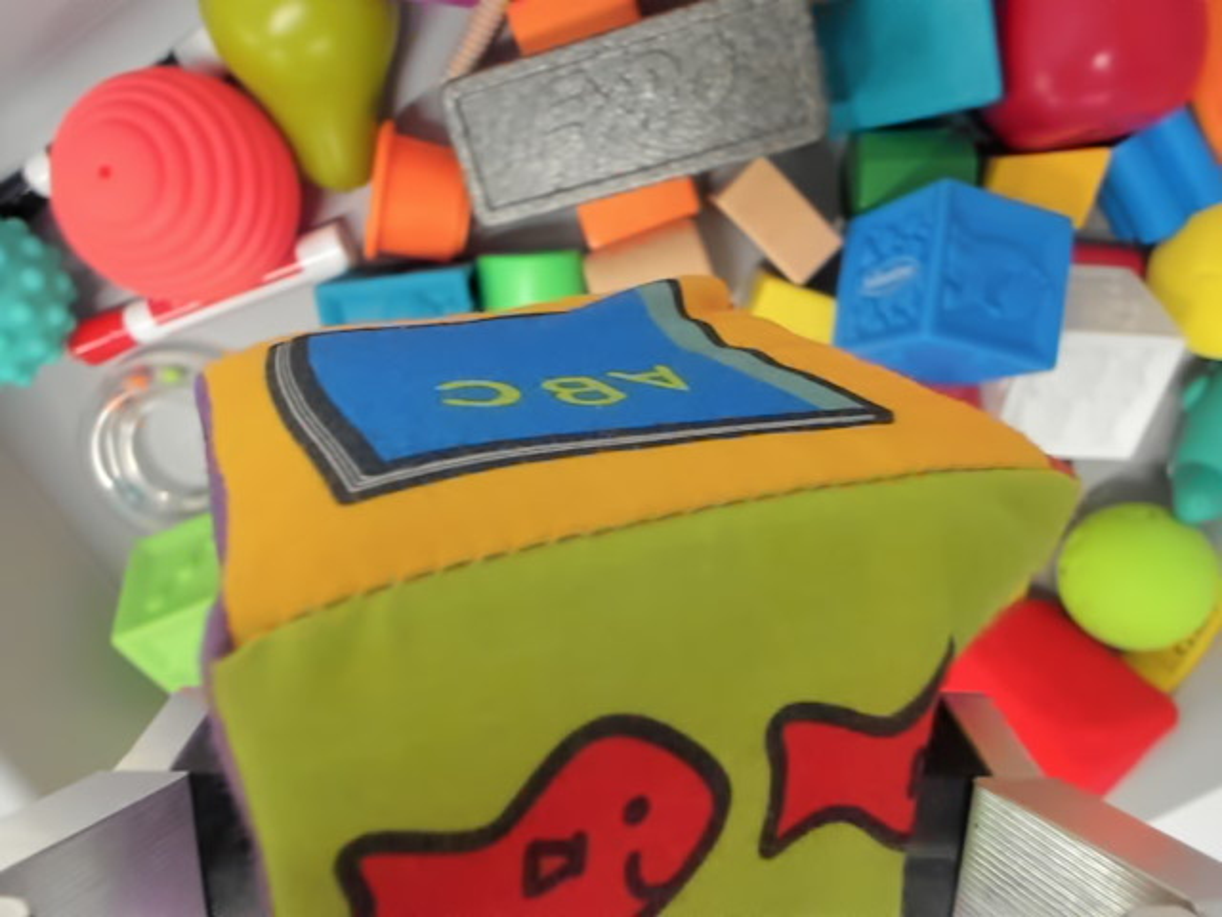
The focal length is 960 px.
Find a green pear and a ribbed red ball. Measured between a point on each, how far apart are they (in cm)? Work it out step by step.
Green pear: at (316, 67), depth ≈ 33.3 cm
Ribbed red ball: at (176, 182), depth ≈ 31.9 cm
Offset across the image ≈ 6.0 cm
Depth offset = 33.3 − 31.9 = 1.4 cm
Total distance = √(offset across the image² + depth offset²) = √(6.0² + 1.4²) = 6.2 cm
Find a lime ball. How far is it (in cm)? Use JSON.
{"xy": [1138, 574], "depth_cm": 38.6}
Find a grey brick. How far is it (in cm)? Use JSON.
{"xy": [640, 106], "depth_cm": 32.5}
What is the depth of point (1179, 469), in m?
0.398
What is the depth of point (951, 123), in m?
0.374
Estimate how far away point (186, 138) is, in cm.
32.1
